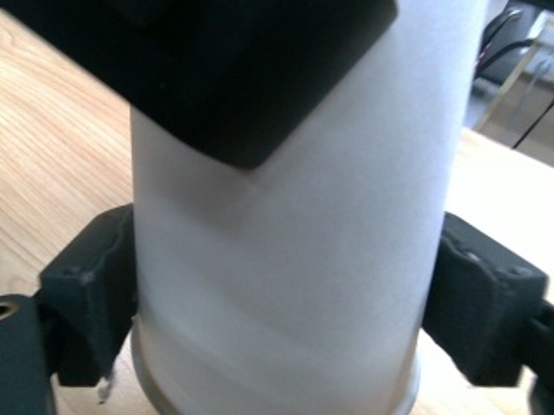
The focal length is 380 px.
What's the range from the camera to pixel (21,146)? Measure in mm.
208 mm from the camera.
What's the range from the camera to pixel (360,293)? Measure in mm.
62 mm from the camera.
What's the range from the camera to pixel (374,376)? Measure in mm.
73 mm from the camera.
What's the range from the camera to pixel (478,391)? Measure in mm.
176 mm from the camera.
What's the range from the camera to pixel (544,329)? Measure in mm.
66 mm from the camera.
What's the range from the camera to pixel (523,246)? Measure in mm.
289 mm from the camera.
